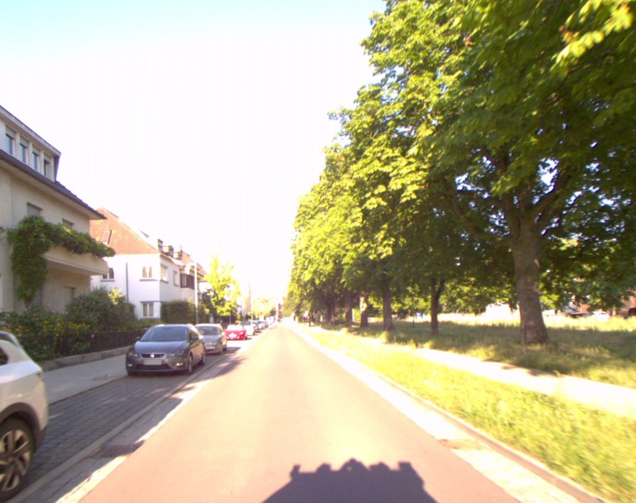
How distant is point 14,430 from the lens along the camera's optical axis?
3606 mm

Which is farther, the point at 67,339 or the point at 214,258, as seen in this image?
the point at 214,258

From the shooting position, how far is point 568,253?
16.3 m

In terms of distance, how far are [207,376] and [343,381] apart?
4885 millimetres

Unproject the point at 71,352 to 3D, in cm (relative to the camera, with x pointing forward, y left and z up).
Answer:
(1387, 824, -330)

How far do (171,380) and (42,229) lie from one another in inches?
328

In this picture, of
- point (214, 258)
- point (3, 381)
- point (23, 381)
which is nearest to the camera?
point (3, 381)

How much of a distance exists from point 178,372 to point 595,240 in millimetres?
14313

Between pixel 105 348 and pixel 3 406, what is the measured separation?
49.2ft

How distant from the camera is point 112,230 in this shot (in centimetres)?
3743

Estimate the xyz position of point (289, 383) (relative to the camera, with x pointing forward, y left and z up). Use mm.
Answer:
(10896, 747, -3333)

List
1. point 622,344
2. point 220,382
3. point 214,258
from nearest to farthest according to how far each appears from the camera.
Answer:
point 220,382
point 622,344
point 214,258

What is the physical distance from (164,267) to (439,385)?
33207 mm

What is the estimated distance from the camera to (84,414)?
7.40 m

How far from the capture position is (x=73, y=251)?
1804 cm

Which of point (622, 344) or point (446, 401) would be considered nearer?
point (446, 401)

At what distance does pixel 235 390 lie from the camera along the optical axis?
10.1 metres

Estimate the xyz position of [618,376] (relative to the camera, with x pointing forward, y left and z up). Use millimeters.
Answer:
(8486, -5455, -2335)

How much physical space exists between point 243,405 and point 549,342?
984cm

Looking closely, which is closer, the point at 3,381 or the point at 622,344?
the point at 3,381

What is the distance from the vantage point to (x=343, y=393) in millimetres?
8313

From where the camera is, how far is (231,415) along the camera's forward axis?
24.1 feet

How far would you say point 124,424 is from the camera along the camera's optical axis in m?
6.80
